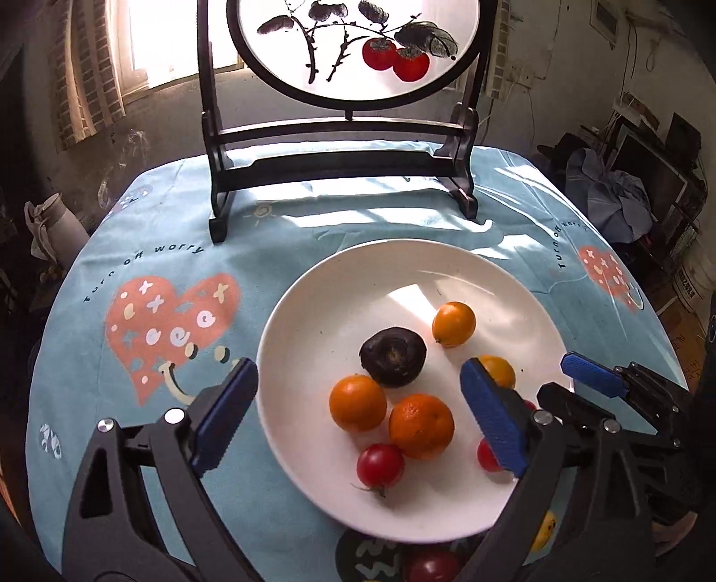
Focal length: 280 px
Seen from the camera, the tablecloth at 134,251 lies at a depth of 26.5 cm.
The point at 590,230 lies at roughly 37.2 cm from the camera.
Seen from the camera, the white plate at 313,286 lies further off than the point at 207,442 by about 16.6 cm.
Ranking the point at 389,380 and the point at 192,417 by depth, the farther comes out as the point at 389,380.
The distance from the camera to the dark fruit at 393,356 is 19.1 cm.
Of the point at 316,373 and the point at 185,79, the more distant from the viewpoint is the point at 185,79.
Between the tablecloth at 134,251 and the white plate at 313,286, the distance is 25.7 cm.
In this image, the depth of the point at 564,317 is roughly 24.8 cm.
